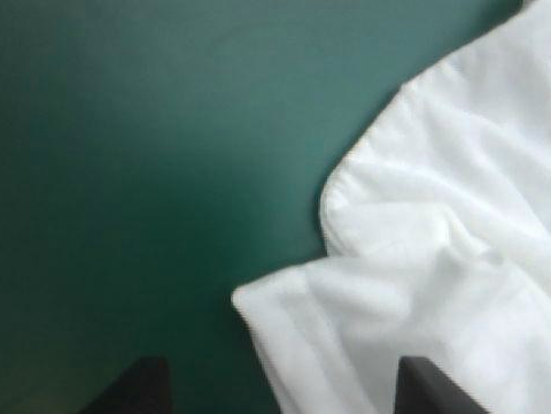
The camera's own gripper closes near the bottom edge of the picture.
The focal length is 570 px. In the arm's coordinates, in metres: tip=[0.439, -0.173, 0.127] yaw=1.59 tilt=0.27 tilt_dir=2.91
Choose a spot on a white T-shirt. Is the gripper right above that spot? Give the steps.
White T-shirt: at (487, 215)
Where the gripper would land: (280, 358)
Gap right in the image: about 0.056 m
Gap up in the image: about 0.035 m
Image right, in the arm's axes = (cos(yaw), sin(yaw)) = (cos(1.59), sin(1.59)) = (-0.019, 1.000)
Image up, in the arm's axes = (-sin(yaw), cos(yaw)) = (-1.000, -0.019)
Move = gap right * image right + gap up * image up = 0.056 * (-0.019, 1.000) + 0.035 * (-1.000, -0.019) = (-0.036, 0.055) m
Target = tip + move = (0.439, -0.173) + (-0.036, 0.055) = (0.403, -0.118) m
Distance to move = sqrt((-0.036)^2 + 0.055^2) = 0.066 m
Lined up (within 0.02 m)? 0.066 >= 0.02, so no
